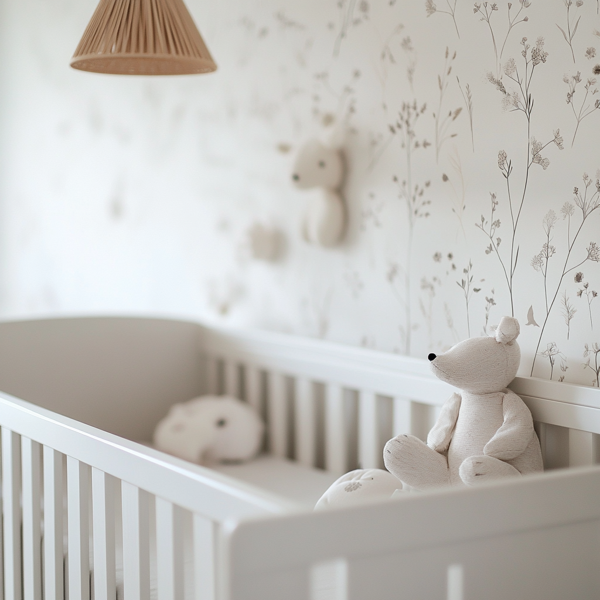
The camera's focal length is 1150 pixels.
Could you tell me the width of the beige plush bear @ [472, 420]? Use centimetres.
around 25.0 cm
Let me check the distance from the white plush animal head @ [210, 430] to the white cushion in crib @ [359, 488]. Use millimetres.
around 723 mm
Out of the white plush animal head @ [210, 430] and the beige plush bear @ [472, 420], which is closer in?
the beige plush bear
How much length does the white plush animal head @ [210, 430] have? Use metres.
around 0.262 m
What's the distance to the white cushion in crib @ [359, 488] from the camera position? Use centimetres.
around 207.7 cm
